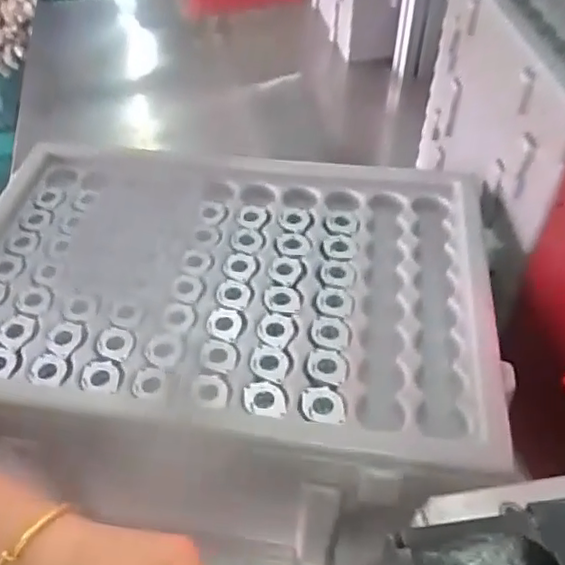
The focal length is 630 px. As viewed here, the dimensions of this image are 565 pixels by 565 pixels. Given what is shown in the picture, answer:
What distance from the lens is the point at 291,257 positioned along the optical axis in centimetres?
49.2

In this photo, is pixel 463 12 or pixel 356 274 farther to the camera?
pixel 463 12

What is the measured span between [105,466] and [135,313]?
107 mm

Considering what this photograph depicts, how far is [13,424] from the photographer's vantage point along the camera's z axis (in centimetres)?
38.1

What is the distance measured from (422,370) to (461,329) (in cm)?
4.5

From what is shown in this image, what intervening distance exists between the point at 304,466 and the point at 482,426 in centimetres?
10.5

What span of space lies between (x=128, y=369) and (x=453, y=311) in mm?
228

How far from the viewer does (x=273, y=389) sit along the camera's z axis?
39.9 centimetres

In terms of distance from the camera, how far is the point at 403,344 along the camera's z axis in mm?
430

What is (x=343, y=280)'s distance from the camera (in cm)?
47.6

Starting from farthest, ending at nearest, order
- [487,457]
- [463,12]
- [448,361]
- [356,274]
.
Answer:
1. [463,12]
2. [356,274]
3. [448,361]
4. [487,457]

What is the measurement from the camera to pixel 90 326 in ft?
1.409

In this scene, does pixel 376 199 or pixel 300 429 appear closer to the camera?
pixel 300 429

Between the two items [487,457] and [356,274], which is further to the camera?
[356,274]

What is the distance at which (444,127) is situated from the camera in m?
0.694

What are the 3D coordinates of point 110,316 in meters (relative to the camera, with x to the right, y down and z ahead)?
(-0.122, 0.024, 0.436)

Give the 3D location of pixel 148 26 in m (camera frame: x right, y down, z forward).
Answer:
(-0.437, -0.831, 2.055)

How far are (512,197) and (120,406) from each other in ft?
1.089

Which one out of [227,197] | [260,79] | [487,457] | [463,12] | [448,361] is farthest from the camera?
[260,79]

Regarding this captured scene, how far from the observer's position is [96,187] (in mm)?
553

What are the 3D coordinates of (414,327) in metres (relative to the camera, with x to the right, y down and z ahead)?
(0.091, 0.032, 0.444)

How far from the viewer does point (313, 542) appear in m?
0.433
